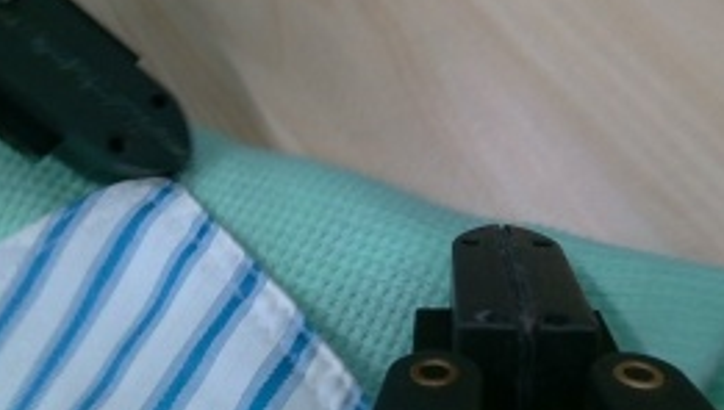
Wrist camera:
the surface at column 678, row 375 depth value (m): 0.063
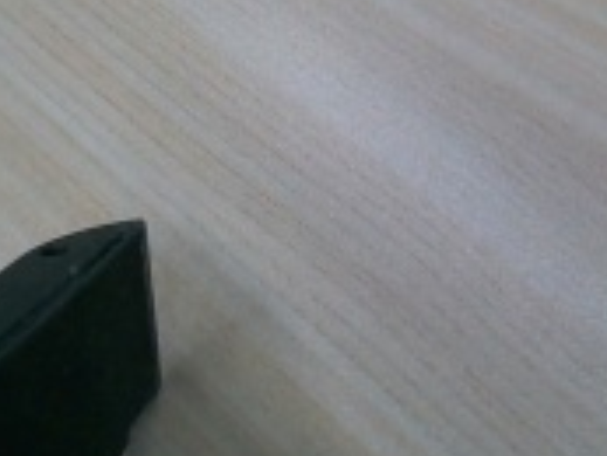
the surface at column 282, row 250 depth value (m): 0.109
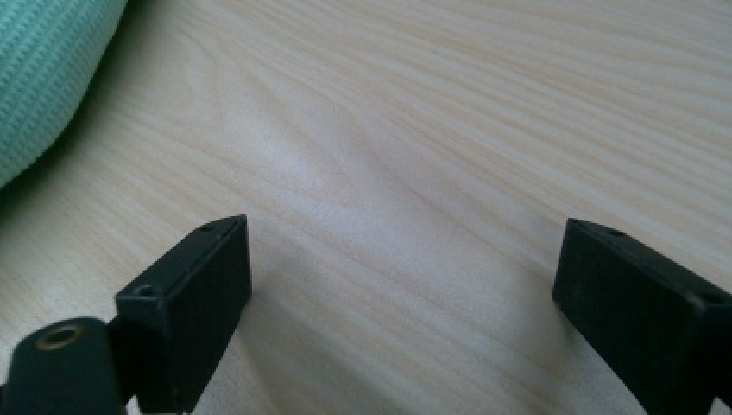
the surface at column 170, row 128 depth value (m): 0.130
